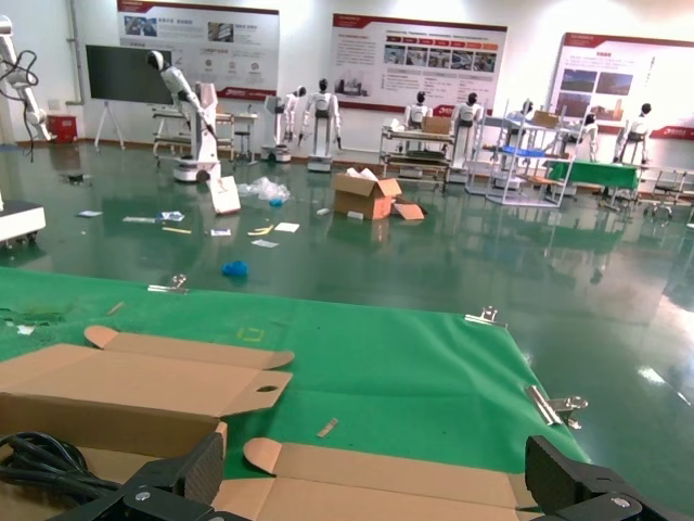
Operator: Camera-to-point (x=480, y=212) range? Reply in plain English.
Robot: About 5.13 metres from the camera.
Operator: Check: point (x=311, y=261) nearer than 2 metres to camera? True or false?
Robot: False.
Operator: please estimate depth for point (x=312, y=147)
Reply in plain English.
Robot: Maybe 6.68 metres.
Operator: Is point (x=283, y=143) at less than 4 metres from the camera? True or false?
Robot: False.
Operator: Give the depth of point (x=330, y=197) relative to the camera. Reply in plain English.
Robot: About 5.16 metres.
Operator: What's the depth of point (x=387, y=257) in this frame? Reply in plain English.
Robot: 3.40 metres or so.
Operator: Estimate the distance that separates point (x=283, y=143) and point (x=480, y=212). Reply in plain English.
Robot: Approximately 3.24 metres.
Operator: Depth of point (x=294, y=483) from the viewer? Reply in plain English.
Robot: 0.40 metres, roughly.
